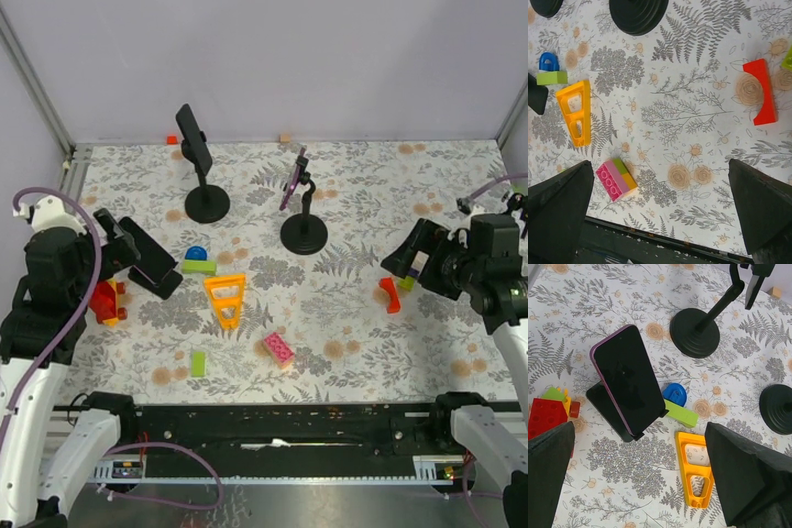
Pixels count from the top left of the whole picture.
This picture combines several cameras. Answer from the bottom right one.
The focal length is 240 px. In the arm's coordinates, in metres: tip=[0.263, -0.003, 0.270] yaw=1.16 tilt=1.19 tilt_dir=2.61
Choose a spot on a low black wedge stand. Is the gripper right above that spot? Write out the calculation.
Low black wedge stand: pixel (602, 408)
Spot straight below the gripper: (595, 454)
Gap right in the image ≈ 0.005 m
Gap up in the image ≈ 0.076 m
Image right, in the arm's axes = (cos(yaw), sin(yaw)) = (cos(1.16), sin(1.16)) = (0.399, 0.917)
Image up, in the arm's axes = (-sin(yaw), cos(yaw)) = (-0.917, 0.399)
Move = gap right × image right + gap up × image up = 0.005 × (0.399, 0.917) + 0.076 × (-0.917, 0.399) = (-0.068, 0.035) m
Goal = tip + move = (0.263, -0.003) + (-0.068, 0.035) = (0.195, 0.032) m
Distance to move = √((-0.068)² + 0.035²) = 0.076 m
Lined up (within 0.02 m)? 0.076 ≥ 0.02, so no
